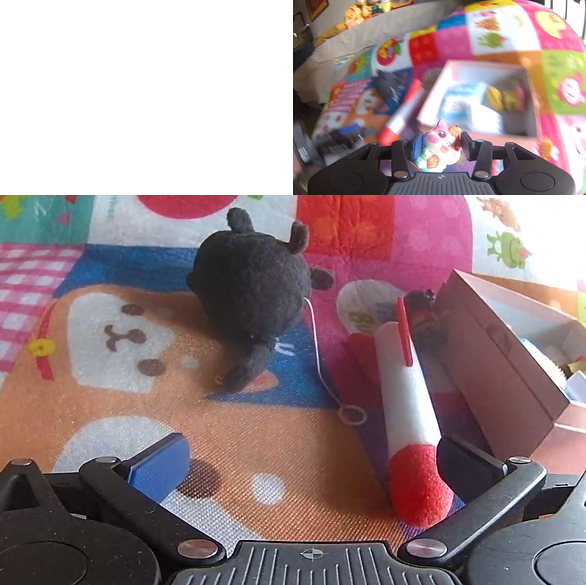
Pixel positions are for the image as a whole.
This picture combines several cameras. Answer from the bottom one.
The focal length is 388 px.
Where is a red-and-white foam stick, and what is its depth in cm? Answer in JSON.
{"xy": [406, 395], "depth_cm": 21.6}
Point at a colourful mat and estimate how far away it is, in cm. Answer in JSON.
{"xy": [50, 311], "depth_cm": 21.8}
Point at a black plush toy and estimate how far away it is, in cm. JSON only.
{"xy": [253, 296], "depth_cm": 23.6}
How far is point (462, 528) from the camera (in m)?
0.065
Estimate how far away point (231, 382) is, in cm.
21.1
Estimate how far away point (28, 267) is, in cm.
25.6
